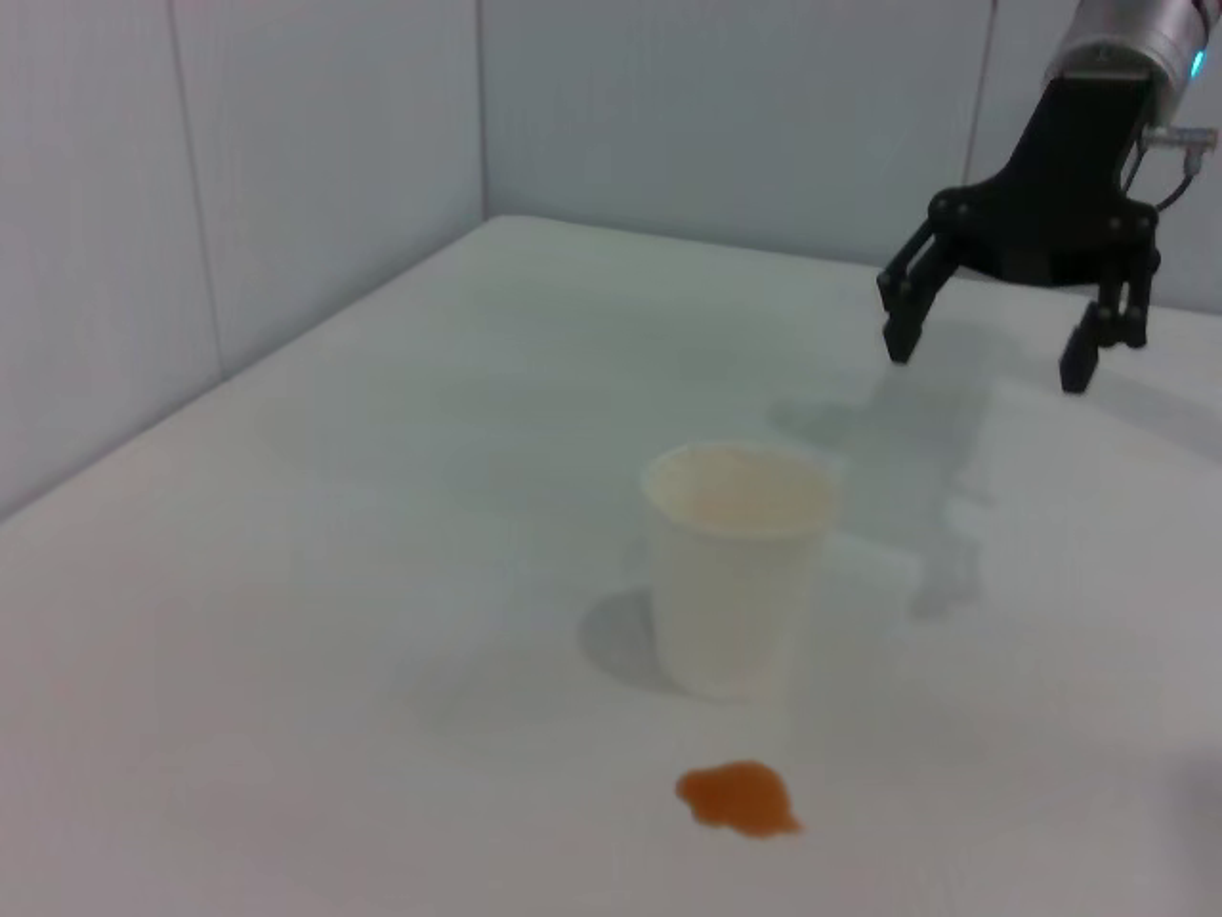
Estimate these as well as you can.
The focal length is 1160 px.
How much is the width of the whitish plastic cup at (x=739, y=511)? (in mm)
approx. 62 mm
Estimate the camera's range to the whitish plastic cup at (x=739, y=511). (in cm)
approx. 46.5 cm
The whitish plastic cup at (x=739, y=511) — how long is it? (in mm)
approx. 100 mm
